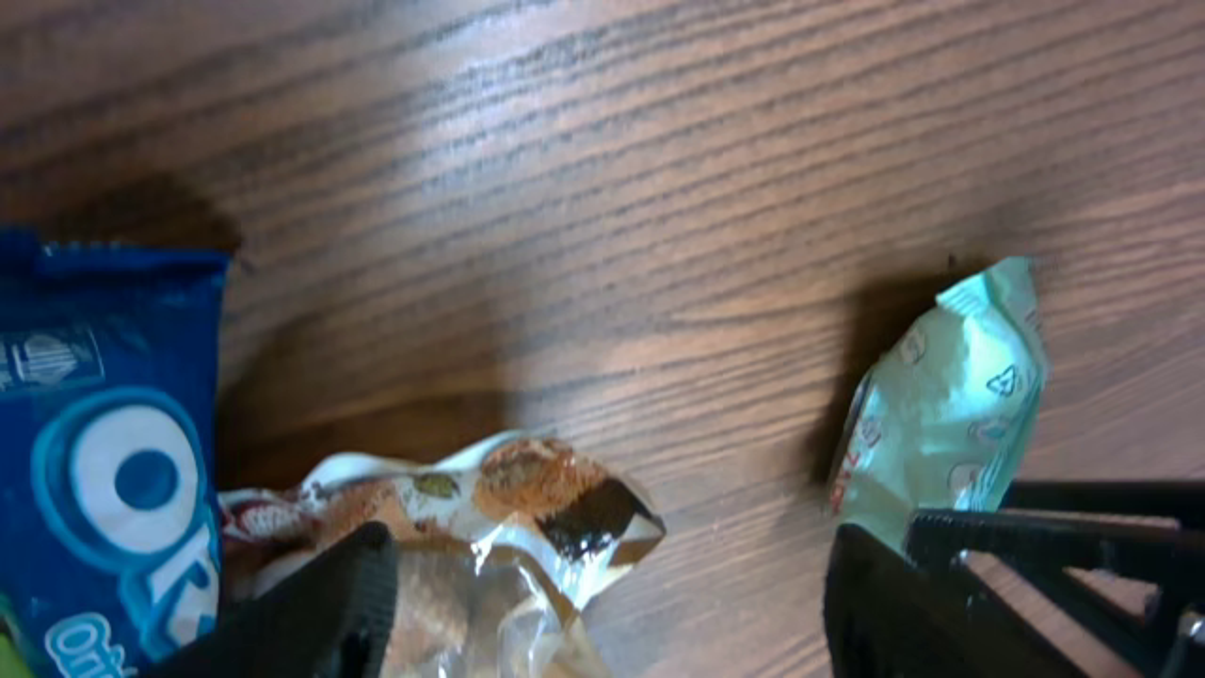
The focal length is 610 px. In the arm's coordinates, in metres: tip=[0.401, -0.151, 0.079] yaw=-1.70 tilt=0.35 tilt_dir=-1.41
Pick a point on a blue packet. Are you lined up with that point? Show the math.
Blue packet: pixel (110, 564)
Where the gripper would land: (545, 450)
Offset right in the image ≈ -0.081 m
Offset up in the image ≈ -0.014 m
Image right, in the arm's axes = (cos(yaw), sin(yaw)) = (cos(-1.70), sin(-1.70)) = (-0.129, -0.992)
Image up, in the arm's axes = (-sin(yaw), cos(yaw)) = (0.992, -0.129)
Move = offset right * image right + offset up * image up = -0.081 * (-0.129, -0.992) + (-0.014) * (0.992, -0.129) = (-0.003, 0.082) m
New position = tip + move = (0.401, -0.151) + (-0.003, 0.082) = (0.398, -0.069) m
Length of the move = sqrt((-0.003)^2 + 0.082^2) = 0.082 m
Lined up (within 0.02 m)? 0.082 >= 0.02, so no
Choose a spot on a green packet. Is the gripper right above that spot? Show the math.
Green packet: pixel (944, 413)
Where the gripper would land: (545, 450)
Offset right in the image ≈ 0.135 m
Offset up in the image ≈ -0.023 m, after correcting for the viewing angle (in raw pixels, the point is above the landing spot)
Image right, in the arm's axes = (cos(yaw), sin(yaw)) = (cos(-1.70), sin(-1.70)) = (-0.129, -0.992)
Image up, in the arm's axes = (-sin(yaw), cos(yaw)) = (0.992, -0.129)
Move = offset right * image right + offset up * image up = 0.135 * (-0.129, -0.992) + (-0.023) * (0.992, -0.129) = (-0.040, -0.131) m
New position = tip + move = (0.401, -0.151) + (-0.040, -0.131) = (0.361, -0.282) m
Length of the move = sqrt((-0.040)^2 + (-0.131)^2) = 0.137 m
Lined up (within 0.02 m)? 0.137 >= 0.02, so no
